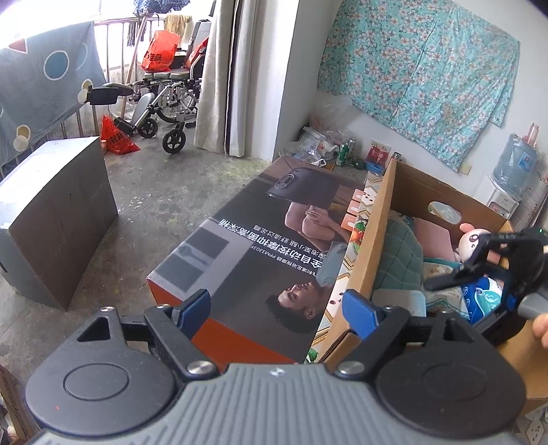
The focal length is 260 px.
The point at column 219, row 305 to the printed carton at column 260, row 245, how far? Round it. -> Around 13 cm.
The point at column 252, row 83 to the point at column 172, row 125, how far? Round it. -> Around 83 cm.
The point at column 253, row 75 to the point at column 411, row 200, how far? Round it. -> Around 120 cm.
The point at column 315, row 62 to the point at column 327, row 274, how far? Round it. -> Around 157 cm.
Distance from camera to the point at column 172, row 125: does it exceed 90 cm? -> yes
